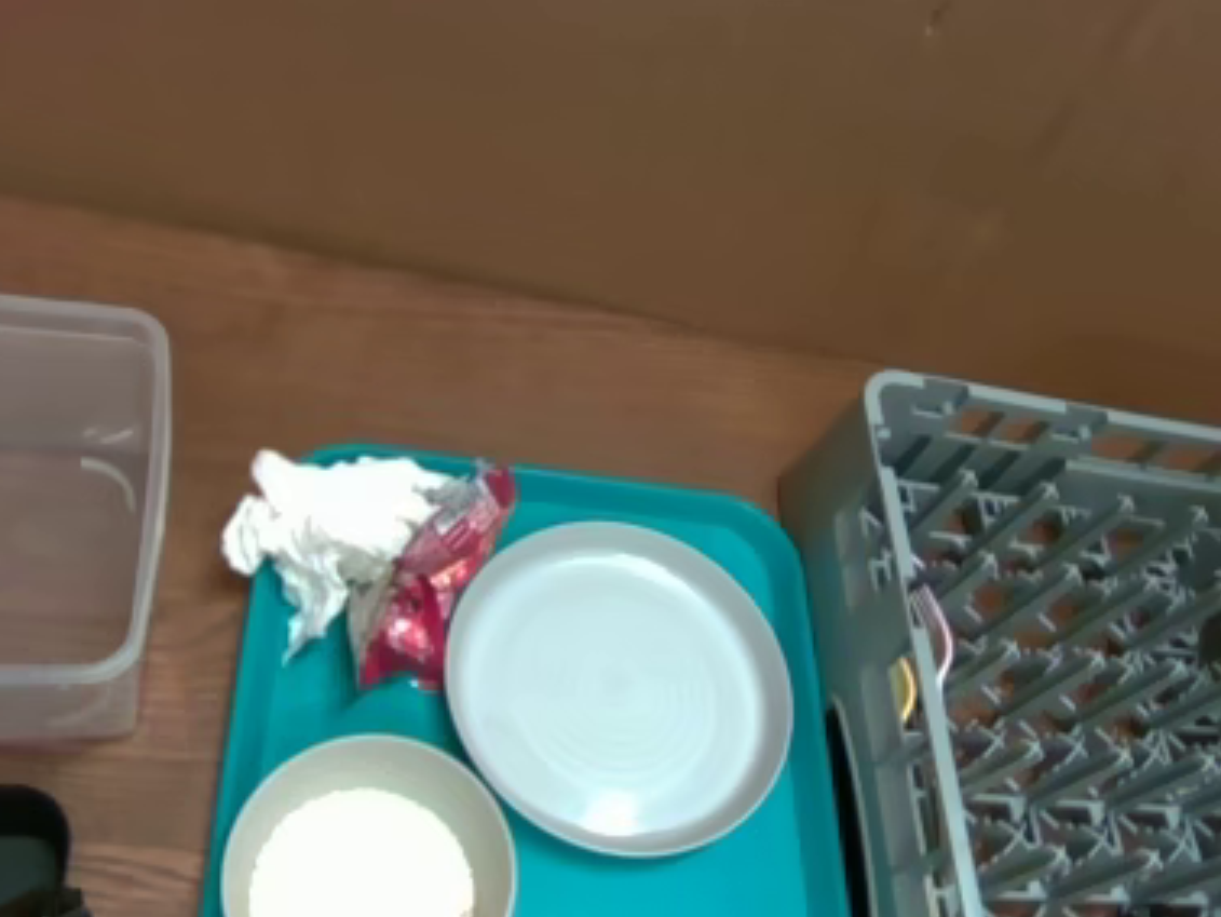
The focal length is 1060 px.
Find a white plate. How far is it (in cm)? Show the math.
Pixel: (616, 662)
Edges: (448, 688), (788, 688)
Size in the image = 788 - 448 = 340 px
True size ≈ 18.5 cm
Depth = focal length * true size / size in the image = 1060 * 18.5 / 340 = 57.7 cm
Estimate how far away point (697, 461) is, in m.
0.661
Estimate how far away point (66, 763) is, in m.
0.472
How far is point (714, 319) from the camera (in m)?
0.710
